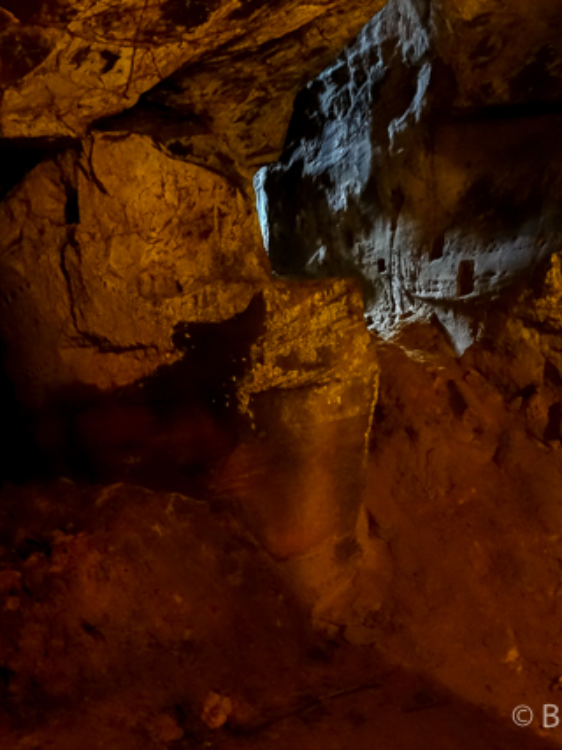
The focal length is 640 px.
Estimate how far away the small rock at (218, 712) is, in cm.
282.0
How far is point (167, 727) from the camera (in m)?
2.661
